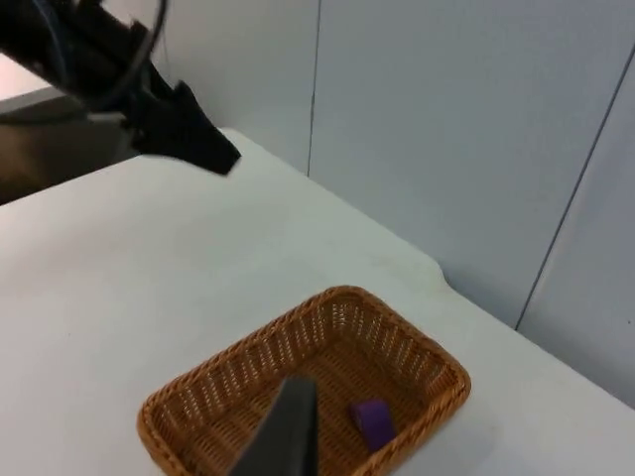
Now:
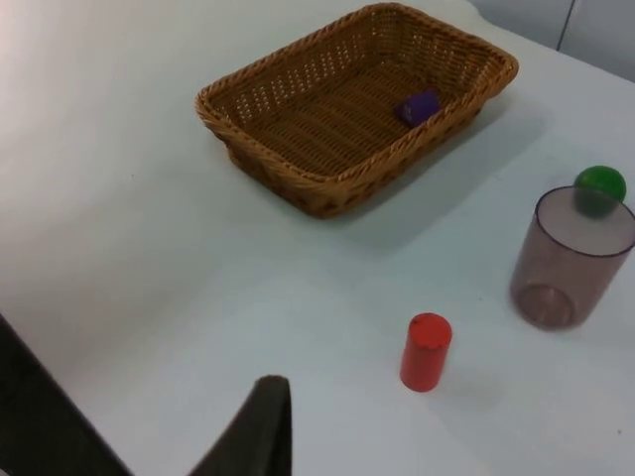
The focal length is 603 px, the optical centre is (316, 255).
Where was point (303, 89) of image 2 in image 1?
[256, 377]
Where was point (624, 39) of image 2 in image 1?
[583, 329]
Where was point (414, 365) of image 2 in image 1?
out of view
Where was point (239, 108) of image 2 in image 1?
[186, 408]
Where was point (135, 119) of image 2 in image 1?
[81, 399]
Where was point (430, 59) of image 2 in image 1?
[387, 349]
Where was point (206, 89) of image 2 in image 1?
[152, 398]
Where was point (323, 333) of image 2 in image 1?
out of view
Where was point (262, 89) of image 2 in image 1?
[213, 385]
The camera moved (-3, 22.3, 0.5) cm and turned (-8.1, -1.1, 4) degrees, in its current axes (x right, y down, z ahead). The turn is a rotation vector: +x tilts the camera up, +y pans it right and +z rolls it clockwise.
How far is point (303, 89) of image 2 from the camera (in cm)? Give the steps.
In image 1: (256, 377)
Lens distortion: small
Corrected for the turn = (256, 377) rotated by (8.1, 1.1, -4) degrees = (274, 293)
Parallax in y = 293 − 89 = 204 px
Pixels from centre = 293 − 255 = 38 px
Depth = (focal length × move down − pixels from centre × move ahead) ÷ parallax = (603 × 22.3 − 38 × 0.5) ÷ 204 = (13446.9 − 19) ÷ 204 = 13427.9 ÷ 204 = 65.8 cm
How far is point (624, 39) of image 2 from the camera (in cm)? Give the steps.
In image 1: (583, 329)
Lens distortion: small
Corrected for the turn = (583, 329) rotated by (8.1, 1.1, -4) degrees = (597, 224)
Parallax in y = 224 − 39 = 185 px
Pixels from centre = 224 − 255 = -31 px
Depth = (focal length × move down − pixels from centre × move ahead) ÷ parallax = (603 × 22.3 − (-31) × 0.5) ÷ 185 = (13446.9 − (-15.5)) ÷ 185 = 13462.4 ÷ 185 = 72.8 cm
